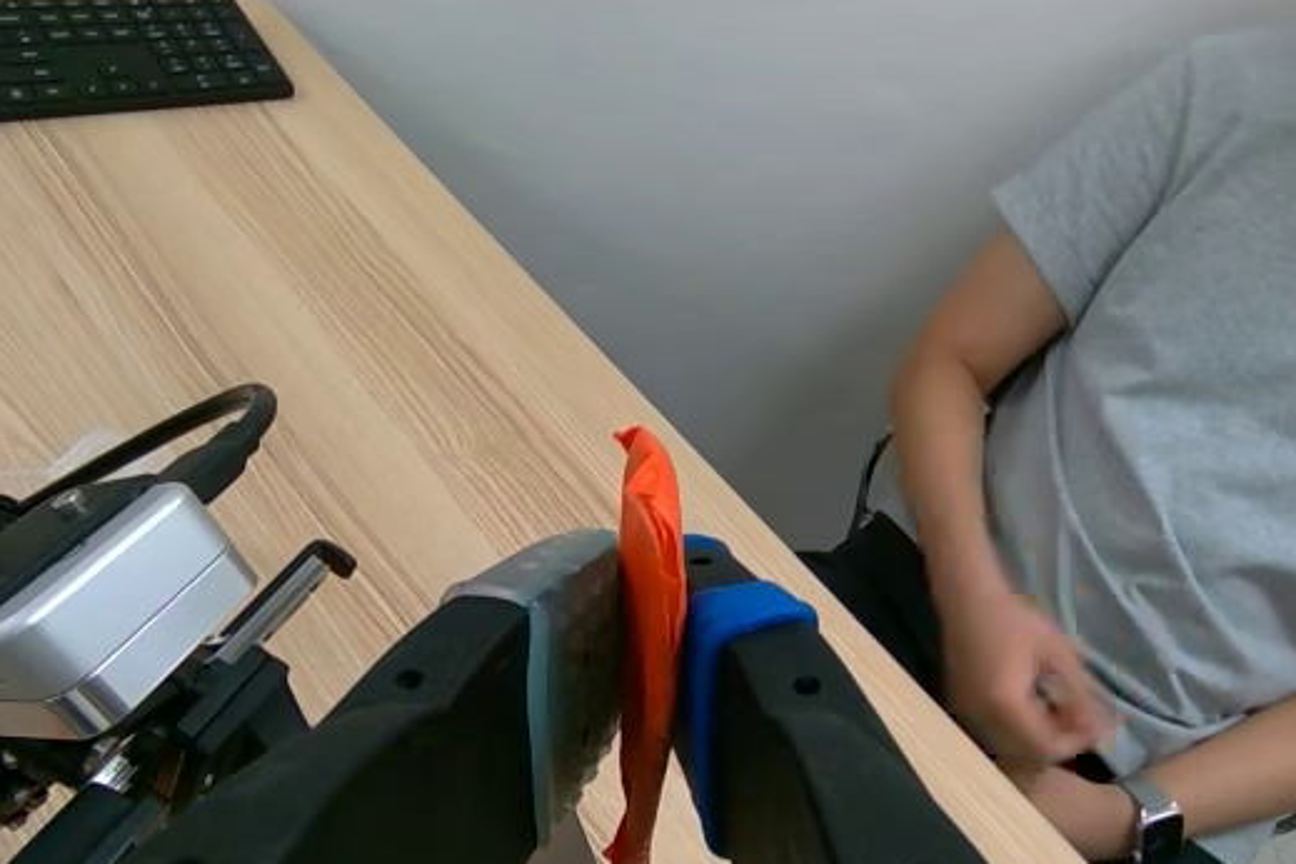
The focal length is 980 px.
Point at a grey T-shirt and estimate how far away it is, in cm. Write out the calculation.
Location: (1252, 465)
Endpoints: (1251, 33), (1251, 710)
Apparent size = 710 - 33 = 677 px
Physical size ≈ 49.6 cm
Depth = focal length * physical size / apparent size = 980 * 49.6 / 677 = 71.8 cm
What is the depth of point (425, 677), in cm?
8.9
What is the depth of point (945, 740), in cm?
53.4
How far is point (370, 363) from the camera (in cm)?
57.5
